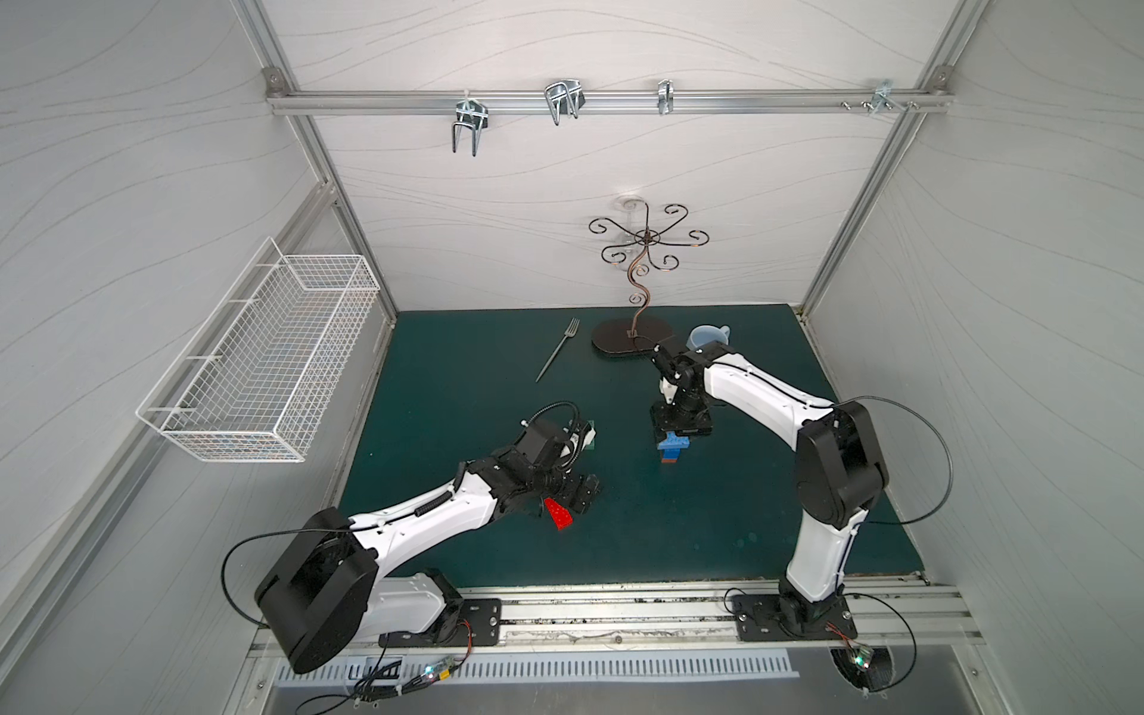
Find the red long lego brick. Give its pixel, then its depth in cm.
(562, 518), 85.6 cm
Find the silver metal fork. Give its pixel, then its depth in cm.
(574, 324), 119.0 cm
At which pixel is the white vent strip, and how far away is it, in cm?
(611, 660), 72.2 cm
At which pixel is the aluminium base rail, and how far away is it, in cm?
(897, 616), 68.0 cm
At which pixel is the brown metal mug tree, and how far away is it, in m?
(623, 336), 1.169 m
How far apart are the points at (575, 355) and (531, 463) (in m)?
0.536
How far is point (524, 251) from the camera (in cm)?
113.0
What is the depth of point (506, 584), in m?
0.794
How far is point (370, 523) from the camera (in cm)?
46.3
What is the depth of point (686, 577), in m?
0.800
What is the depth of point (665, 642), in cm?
74.1
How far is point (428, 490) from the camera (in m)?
0.535
